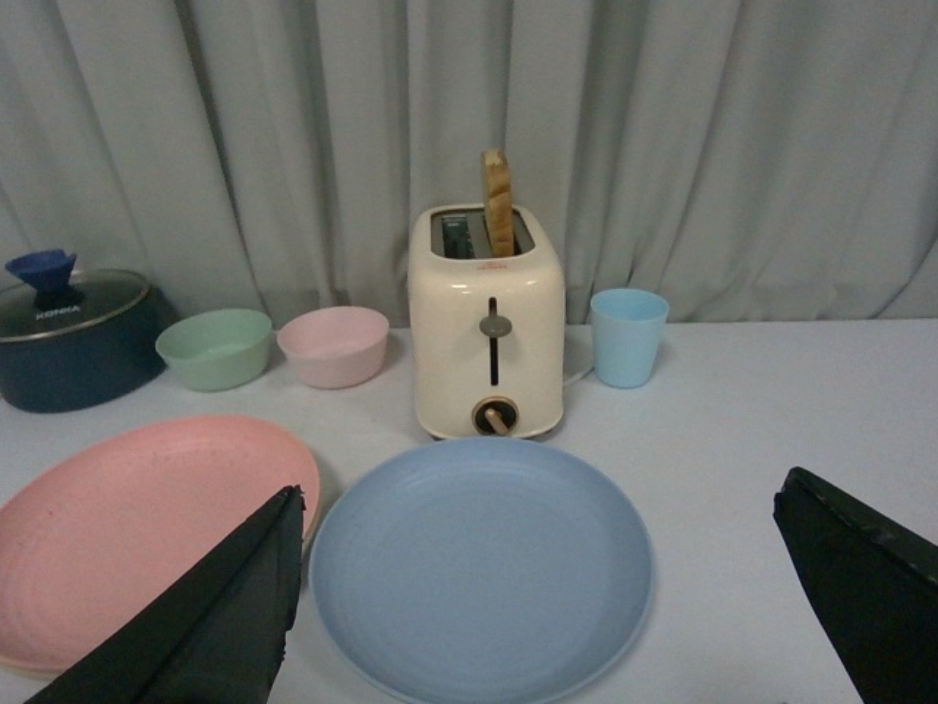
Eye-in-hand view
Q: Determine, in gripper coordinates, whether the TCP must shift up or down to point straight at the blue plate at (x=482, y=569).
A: down
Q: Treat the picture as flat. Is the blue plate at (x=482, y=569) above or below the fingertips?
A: below
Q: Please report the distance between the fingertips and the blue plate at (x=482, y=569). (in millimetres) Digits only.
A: 331
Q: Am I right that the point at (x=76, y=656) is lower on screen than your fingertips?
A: yes
